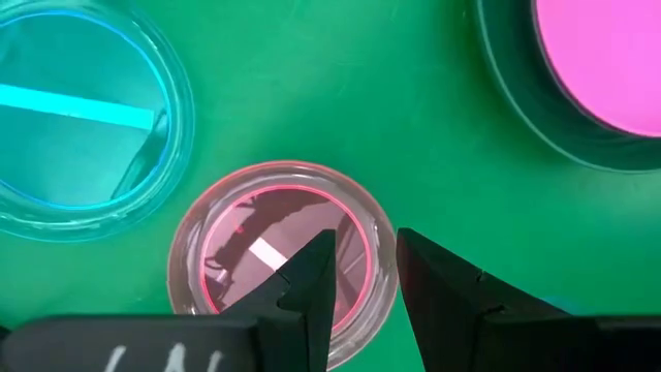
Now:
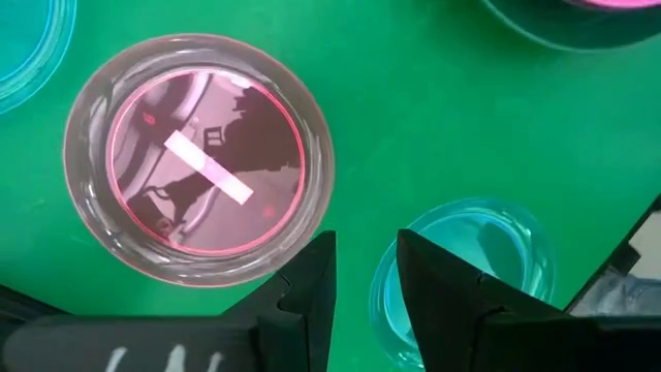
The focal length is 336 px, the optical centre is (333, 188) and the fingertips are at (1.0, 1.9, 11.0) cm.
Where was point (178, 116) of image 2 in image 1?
[262, 225]
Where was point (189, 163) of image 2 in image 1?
[268, 264]
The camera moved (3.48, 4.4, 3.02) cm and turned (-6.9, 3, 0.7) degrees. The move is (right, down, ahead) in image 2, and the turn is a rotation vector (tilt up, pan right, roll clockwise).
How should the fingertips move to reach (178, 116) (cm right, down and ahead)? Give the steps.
Same point in image 1: (262, 225)
Lens distortion: small
With the camera's turn undone = (262, 225) rotated by (6.9, -3, -0.7) degrees = (244, 186)
Parallax in y = 186 - 116 = 70 px
Pixels from centre = 186 - 188 = -2 px
Depth = (focal length * move down - pixels from centre * move ahead) / parallax = (336 * 4.4 - (-2) * 3.02) / 70 = (1478.4 - (-6.04)) / 70 = 1484.44 / 70 = 21.2 cm
Right of the camera: about -9.9 cm
Down from the camera: about -4.7 cm
From the fingertips = (right, down, depth) - fingertips = (-9.9, -4.7, 21.2) - (1.0, 1.9, 11.0) = (-10.9, -6.6, 10.2) cm
Is that point where the fingertips would close? no
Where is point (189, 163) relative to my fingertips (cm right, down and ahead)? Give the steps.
Same point in image 1: (268, 264)
Lens distortion: small
With the camera's turn undone = (268, 264) rotated by (6.9, -3, -0.7) degrees = (252, 224)
Parallax in x = 252 - 189 = 63 px
Pixels from centre = 252 - 333 = -81 px
Depth = (focal length * move right - pixels from centre * move ahead) / parallax = (336 * 3.48 - (-81) * 3.02) / 63 = (1169.28 - (-244.62)) / 63 = 1413.9 / 63 = 22.4 cm
Right of the camera = (x - centre x) * depth / focal length = (189 - 333) * 22.4 / 336 = -9.6 cm
Down from the camera = (y - centre y) * depth / focal length = (163 - 188) * 22.4 / 336 = -1.7 cm
From the fingertips = (right, down, depth) - fingertips = (-9.6, -1.7, 22.4) - (1.0, 1.9, 11.0) = (-10.6, -3.6, 11.4) cm
Is that point where the fingertips would close? no
